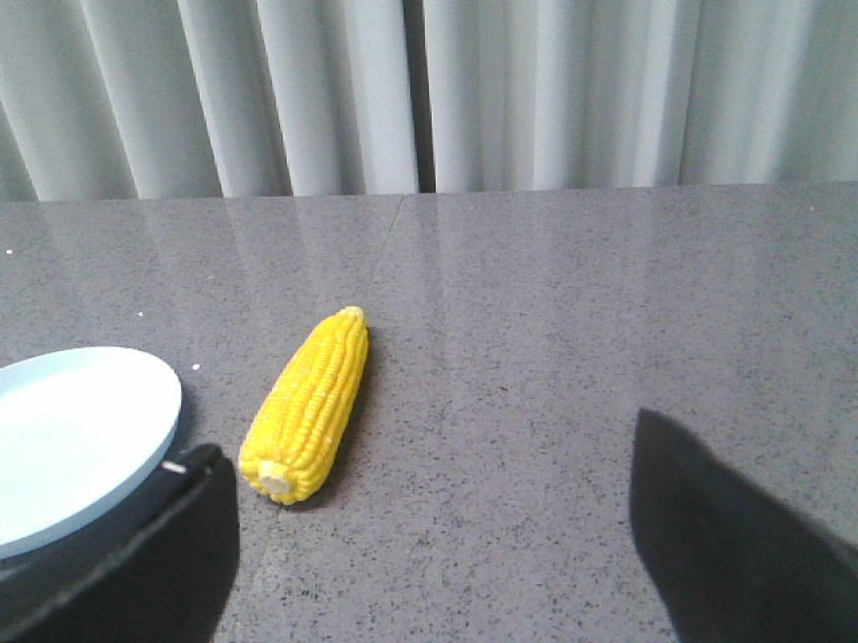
In reality, the corn is 1.9 inches wide.
The corn is at a depth of 14.1 inches.
The estimated distance from the corn seen at 290,445 to the plate seen at 87,414 is 7.2 inches.
